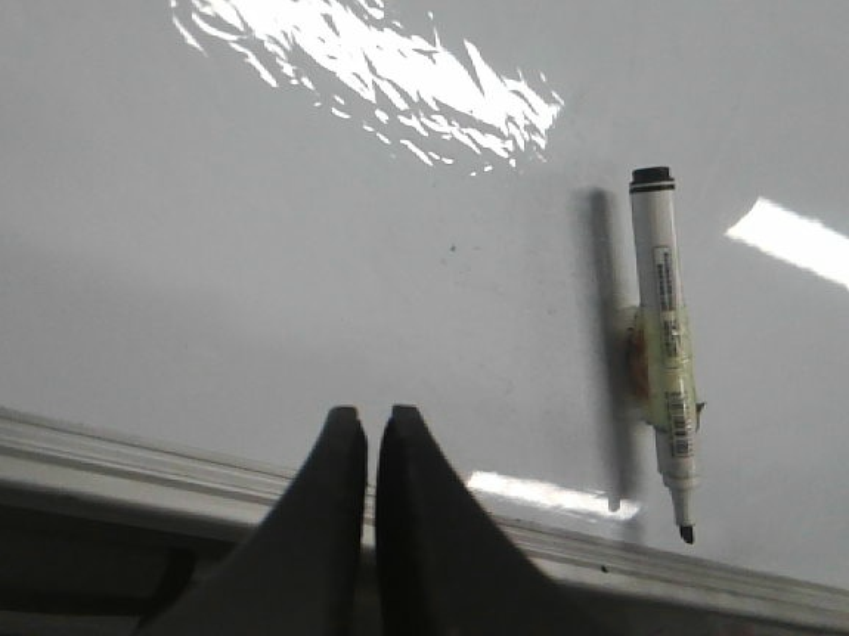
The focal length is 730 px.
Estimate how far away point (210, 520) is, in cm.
20.3
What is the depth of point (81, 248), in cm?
19.8
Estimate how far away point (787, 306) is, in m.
0.321
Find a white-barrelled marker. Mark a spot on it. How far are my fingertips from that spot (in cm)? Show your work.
Where the fingertips would meet: at (374, 459), depth ≈ 11.6 cm
White-barrelled marker: at (674, 410), depth ≈ 26.7 cm
Ahead = object depth - fingertip depth = 26.7 - 11.6 = 15.1 cm
Right of the fingertips ≈ 10.9 cm
Down from the fingertips ≈ 2.5 cm
Total distance = sqrt(ahead^2 + right^2 + down^2) = sqrt(15.1^2 + 10.9^2 + 2.5^2) = 18.8 cm
